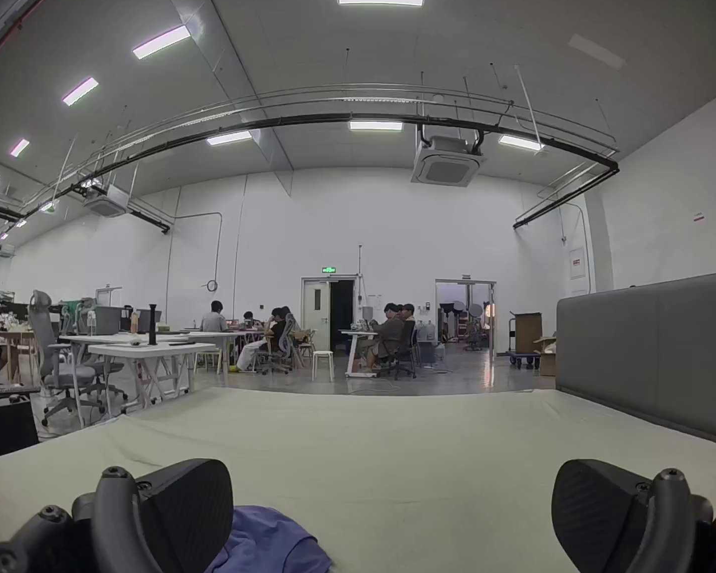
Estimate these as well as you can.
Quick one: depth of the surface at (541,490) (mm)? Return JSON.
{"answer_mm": 398}

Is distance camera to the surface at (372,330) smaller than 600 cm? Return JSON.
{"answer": true}

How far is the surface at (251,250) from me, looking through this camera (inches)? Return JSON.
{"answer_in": 298.9}

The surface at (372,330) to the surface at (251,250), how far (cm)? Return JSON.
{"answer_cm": 472.5}

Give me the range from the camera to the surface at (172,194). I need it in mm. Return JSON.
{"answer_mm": 7966}

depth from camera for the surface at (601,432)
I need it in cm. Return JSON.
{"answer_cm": 59.5}

